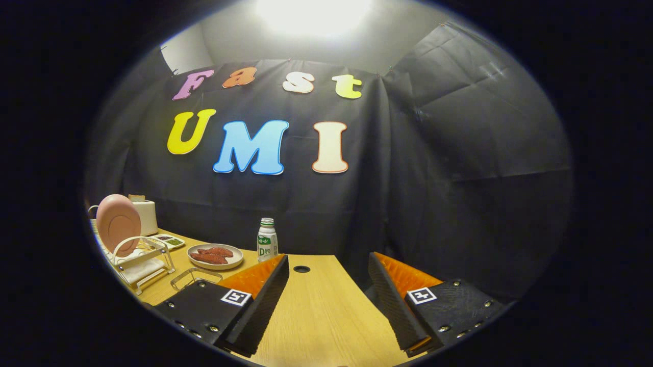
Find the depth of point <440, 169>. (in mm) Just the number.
497

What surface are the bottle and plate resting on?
They are on a light wood-colored tabletop.

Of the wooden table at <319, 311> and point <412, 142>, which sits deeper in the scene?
point <412, 142>

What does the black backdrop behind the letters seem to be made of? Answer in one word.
Fabric

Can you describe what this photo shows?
A two-fingered gripper with orange and black jaws reaches over a table, where a bottle, a plate holding something reddish-brown, and a rack with a pink round item stand to the left. Behind them hangs a black cloth with colorful letters spelling "Fast UMI". A bright light shines from the ceiling.

